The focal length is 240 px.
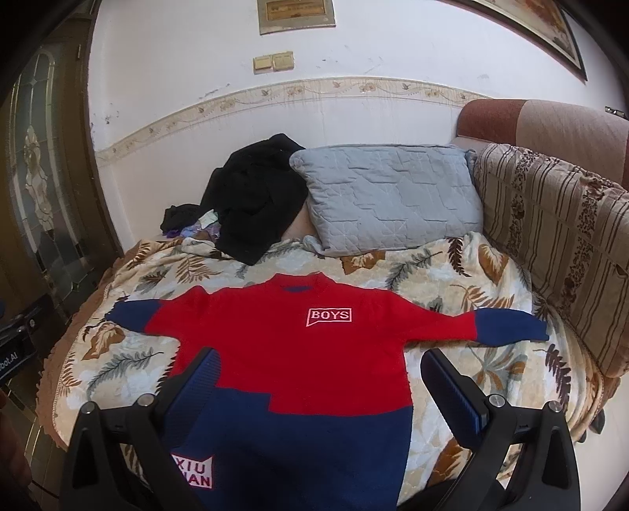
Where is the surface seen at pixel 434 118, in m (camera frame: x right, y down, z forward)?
(0.522, -0.715, 0.823)

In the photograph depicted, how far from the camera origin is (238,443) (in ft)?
0.83

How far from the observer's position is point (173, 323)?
451 millimetres

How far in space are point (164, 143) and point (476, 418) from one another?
4.354 ft

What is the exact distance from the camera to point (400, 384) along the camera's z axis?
31.6 cm

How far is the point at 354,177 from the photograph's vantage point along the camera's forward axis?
0.65 m

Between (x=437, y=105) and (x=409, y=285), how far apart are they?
0.89 m

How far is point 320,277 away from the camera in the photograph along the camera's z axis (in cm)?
55.9

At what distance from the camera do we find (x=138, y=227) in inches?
43.25

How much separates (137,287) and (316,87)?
3.322ft

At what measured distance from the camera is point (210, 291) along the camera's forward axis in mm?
566

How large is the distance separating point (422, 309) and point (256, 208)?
55.8cm

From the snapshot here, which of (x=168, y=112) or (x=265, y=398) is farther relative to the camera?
(x=168, y=112)

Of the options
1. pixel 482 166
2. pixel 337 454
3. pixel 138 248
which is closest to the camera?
pixel 337 454

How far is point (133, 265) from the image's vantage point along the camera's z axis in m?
0.68

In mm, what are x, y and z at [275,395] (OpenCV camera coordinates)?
(-64, 175, 324)

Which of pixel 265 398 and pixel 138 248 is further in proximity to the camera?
pixel 138 248

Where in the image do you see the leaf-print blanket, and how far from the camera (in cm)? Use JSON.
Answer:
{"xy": [471, 275], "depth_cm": 53.6}
